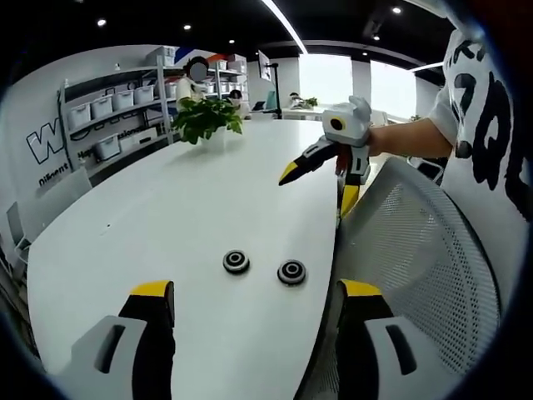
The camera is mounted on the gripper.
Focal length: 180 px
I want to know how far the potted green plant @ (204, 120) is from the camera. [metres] approx. 0.735 metres
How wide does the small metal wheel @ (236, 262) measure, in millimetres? approx. 42 millimetres
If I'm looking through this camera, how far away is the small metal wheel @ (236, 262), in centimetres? approx. 27.0 centimetres
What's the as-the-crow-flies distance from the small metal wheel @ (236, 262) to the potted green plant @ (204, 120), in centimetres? approx. 71.4 centimetres
